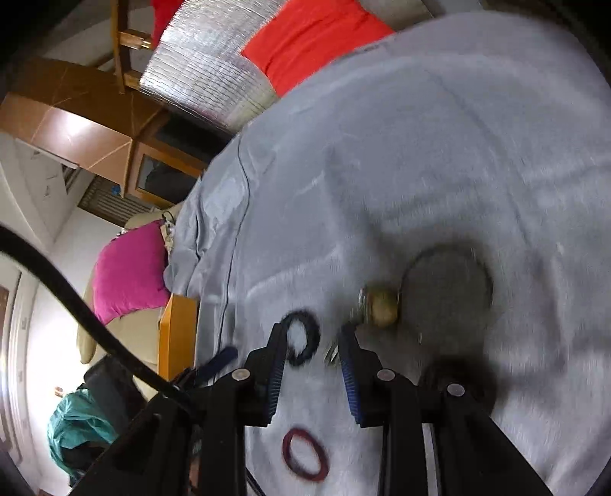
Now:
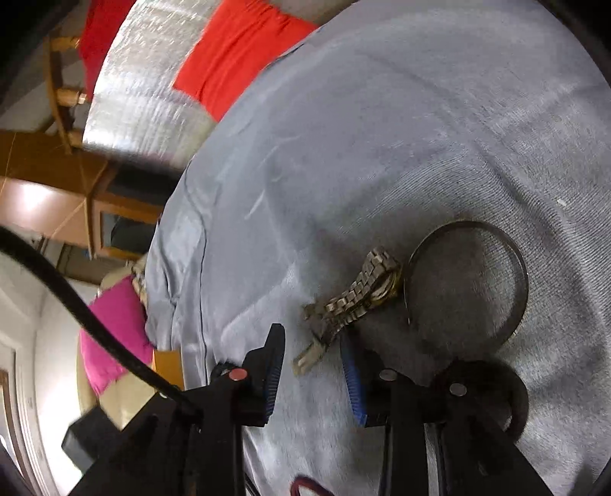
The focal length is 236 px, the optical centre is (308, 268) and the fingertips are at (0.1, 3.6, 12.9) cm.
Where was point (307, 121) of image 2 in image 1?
[372, 125]
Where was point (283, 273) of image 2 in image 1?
[328, 249]
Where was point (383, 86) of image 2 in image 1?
[444, 114]
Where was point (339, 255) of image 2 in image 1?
[383, 245]
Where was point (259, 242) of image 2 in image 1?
[309, 217]
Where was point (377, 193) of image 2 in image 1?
[422, 204]
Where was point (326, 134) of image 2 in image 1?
[388, 143]
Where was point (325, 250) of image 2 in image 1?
[373, 240]
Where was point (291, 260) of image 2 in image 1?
[338, 239]
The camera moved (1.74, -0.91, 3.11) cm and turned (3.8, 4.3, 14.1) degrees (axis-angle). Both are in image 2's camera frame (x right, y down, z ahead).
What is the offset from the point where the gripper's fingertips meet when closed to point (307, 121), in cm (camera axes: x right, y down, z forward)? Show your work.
In image 1: (372, 125)
Lens distortion: too large to triangulate
Depth ~ 20.4 cm
Right of the camera ~ -0.1 cm
Down from the camera ~ -14.8 cm
From the fingertips = (right, down, depth) - fingertips = (-0.1, -14.8, 20.4) - (0.1, 3.6, 12.9) = (-0.2, -18.4, 7.5) cm
Between the fingers? no
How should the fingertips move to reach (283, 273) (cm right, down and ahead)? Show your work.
In image 1: (328, 249)
Lens distortion: small
With the camera's turn undone = (328, 249) rotated by (-3.8, -4.3, -14.1) degrees = (307, 262)
Shift in x = 307 - 283 = 24 px
Pixels from centre = 307 - 308 = -1 px
Depth = (focal length * move right - pixels from centre * move ahead) / shift = (236 * 1.74 - (-1) * 3.11) / 24 = (410.64 - (-3.11)) / 24 = 413.75 / 24 = 17.2 cm
Right of the camera = (x - centre x) * depth / focal length = (283 - 308) * 17.2 / 236 = -1.8 cm
Down from the camera = (y - centre y) * depth / focal length = (273 - 268) * 17.2 / 236 = 0.4 cm
From the fingertips = (right, down, depth) - fingertips = (-1.8, 0.4, 17.2) - (0.1, 3.6, 12.9) = (-1.9, -3.2, 4.3) cm
Between the fingers? no
